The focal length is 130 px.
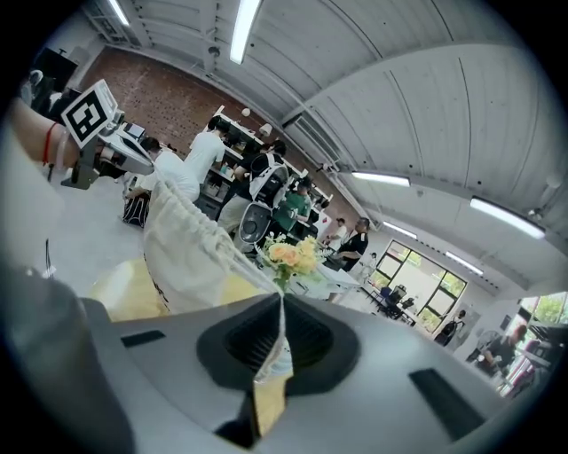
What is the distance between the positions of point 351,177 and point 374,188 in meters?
0.73

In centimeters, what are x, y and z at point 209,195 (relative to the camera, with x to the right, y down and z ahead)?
(-136.3, -56.2, 214.2)

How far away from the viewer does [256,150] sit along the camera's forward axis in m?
2.19

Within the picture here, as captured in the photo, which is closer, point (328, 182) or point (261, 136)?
point (261, 136)

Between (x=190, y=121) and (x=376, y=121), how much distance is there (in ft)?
11.09

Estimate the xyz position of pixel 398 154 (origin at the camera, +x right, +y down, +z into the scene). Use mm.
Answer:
(1894, -1227, 1693)

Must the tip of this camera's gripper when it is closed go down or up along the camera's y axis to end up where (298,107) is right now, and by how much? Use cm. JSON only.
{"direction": "up", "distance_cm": 214.2}

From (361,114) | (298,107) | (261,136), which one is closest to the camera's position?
(361,114)

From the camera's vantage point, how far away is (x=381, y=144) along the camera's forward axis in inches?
70.66

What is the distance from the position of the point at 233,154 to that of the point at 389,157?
2779mm

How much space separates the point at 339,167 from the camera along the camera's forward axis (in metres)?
3.33

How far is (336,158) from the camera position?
2.73 meters

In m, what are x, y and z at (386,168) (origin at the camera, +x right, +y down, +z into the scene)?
(2.057, -1.205, 2.250)

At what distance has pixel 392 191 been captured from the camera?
9.002 feet

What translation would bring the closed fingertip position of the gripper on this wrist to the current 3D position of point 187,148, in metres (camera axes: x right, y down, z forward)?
(-2.020, -1.664, 2.016)

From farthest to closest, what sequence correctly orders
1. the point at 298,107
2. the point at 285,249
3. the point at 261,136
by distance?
the point at 261,136 > the point at 298,107 > the point at 285,249

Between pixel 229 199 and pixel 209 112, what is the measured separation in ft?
6.71

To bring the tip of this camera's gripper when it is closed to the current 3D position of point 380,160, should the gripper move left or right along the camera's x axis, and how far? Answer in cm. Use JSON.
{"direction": "right", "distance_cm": 184.8}

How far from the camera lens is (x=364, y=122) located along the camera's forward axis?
5.287 ft

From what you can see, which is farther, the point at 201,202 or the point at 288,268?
the point at 201,202

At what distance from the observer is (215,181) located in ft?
7.25

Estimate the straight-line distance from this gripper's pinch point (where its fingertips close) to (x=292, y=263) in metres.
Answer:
0.21

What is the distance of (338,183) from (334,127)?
5.619 feet

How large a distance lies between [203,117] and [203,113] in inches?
3.22

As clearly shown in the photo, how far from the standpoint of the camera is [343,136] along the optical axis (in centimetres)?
225.3

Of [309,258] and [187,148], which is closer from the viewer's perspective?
[309,258]

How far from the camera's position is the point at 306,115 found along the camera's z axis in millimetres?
2069
